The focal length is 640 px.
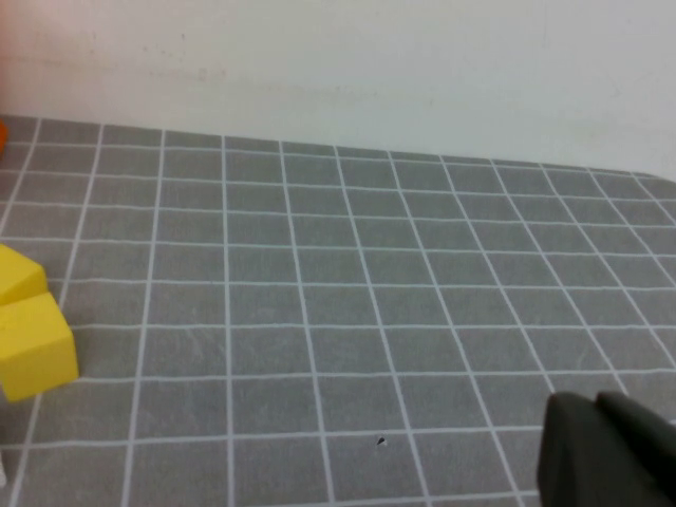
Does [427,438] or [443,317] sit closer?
[427,438]

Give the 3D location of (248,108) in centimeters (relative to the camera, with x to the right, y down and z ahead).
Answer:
(-7.4, -13.5, 54.5)

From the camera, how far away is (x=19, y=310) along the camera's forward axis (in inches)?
13.03

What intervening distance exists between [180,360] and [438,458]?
0.155 metres

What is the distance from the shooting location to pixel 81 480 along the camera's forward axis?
0.310 meters

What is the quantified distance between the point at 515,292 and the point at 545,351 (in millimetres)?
56

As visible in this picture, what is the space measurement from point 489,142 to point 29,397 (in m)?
0.435

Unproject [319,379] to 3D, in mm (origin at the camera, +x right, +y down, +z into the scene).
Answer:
(-10, 66, 375)

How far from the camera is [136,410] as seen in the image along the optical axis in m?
0.341

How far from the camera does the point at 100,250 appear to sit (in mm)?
428

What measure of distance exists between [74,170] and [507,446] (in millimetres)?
364

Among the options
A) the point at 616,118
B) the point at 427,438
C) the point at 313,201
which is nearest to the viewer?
the point at 427,438

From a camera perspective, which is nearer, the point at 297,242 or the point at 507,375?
the point at 507,375

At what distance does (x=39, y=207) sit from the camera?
0.452 meters

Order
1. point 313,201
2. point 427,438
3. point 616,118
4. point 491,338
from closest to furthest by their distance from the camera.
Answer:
point 427,438, point 491,338, point 313,201, point 616,118

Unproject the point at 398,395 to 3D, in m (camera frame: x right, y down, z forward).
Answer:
(0.037, 0.075, 0.375)

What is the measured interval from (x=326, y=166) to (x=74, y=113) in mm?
213

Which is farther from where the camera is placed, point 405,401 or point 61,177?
point 61,177

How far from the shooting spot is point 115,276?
41.2 cm

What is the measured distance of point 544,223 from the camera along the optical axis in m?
0.537

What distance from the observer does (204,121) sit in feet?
1.804

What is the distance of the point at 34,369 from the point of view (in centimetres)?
32.6
